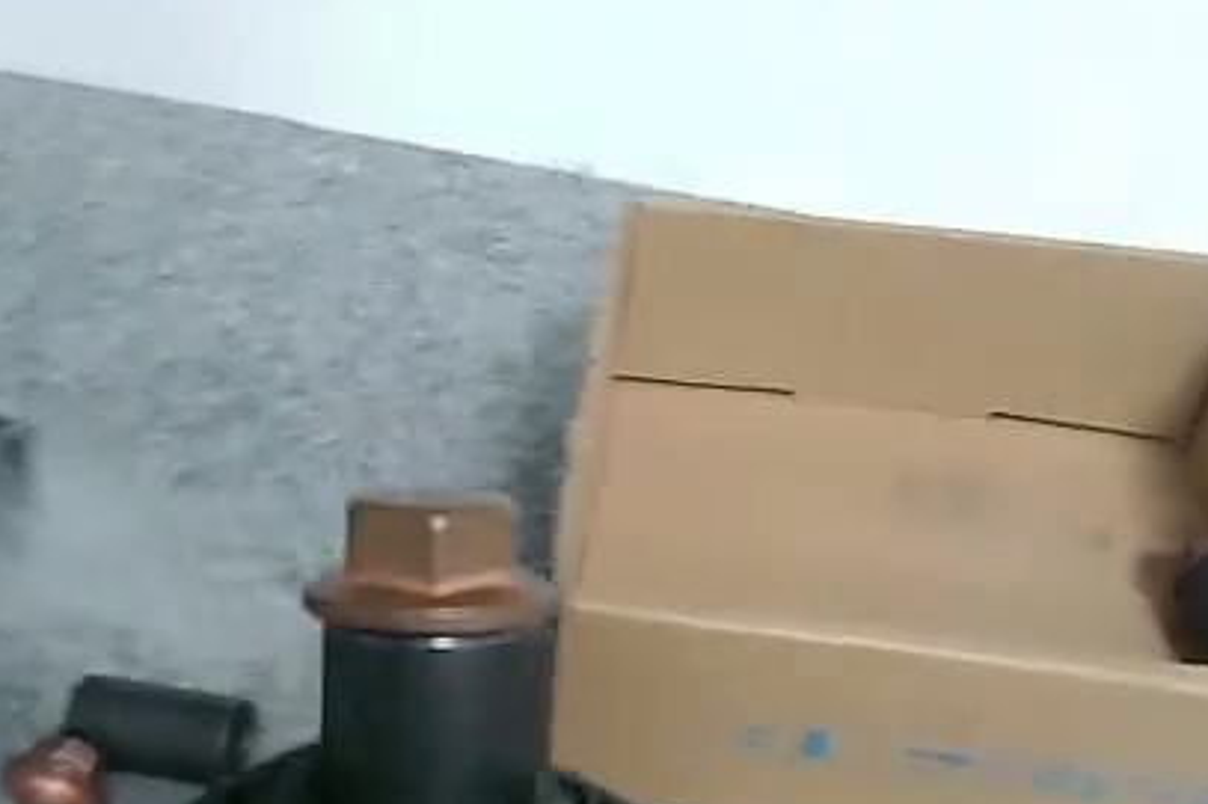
Of the two, the black sleeve at (437,760) and the grey carpeted table at (105,357), which is closest to the camera?
the black sleeve

Of the two, the copper hex-head bolt at (437,559) and the loose sleeve at (161,722), which is closest to the camera?
the copper hex-head bolt

What's the span of the loose sleeve at (161,722) along its longest direction? Roughly is fine.
approx. 4 cm

What distance is there between the open cardboard box at (939,740) and the black sleeve at (437,760)? Roughly is fine.
approx. 15 cm

